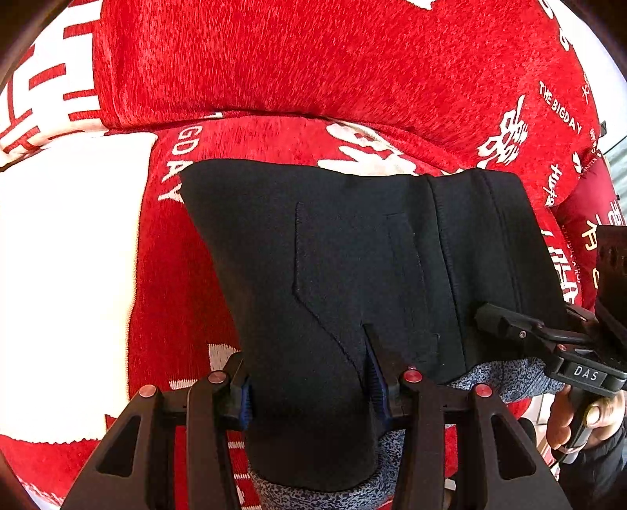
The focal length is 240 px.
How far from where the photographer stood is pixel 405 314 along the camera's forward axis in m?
0.135

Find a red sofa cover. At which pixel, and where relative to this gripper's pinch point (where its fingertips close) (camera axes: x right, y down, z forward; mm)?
(314,59), offset (0, -264, 66)

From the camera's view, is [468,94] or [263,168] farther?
[468,94]

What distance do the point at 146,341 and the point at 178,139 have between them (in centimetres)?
23.1

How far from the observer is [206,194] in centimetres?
12.6

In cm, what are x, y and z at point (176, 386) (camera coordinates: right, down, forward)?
(-9.7, 8.5, 13.7)

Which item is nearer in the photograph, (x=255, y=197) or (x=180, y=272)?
(x=255, y=197)

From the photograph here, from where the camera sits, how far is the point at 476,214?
15.4cm

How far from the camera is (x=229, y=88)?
21.5cm

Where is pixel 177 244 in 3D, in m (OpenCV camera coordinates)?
(-0.114, -0.019, 0.181)

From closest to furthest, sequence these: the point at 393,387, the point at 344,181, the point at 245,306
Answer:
the point at 393,387 → the point at 245,306 → the point at 344,181

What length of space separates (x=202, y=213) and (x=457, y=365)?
18.5 centimetres

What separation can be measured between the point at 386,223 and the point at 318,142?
0.612ft

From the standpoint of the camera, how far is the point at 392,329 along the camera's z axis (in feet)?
0.420

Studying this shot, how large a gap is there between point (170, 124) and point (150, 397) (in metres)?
0.313

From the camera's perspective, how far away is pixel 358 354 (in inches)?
4.39

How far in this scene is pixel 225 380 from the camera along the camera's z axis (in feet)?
0.262

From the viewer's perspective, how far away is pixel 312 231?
0.127 metres
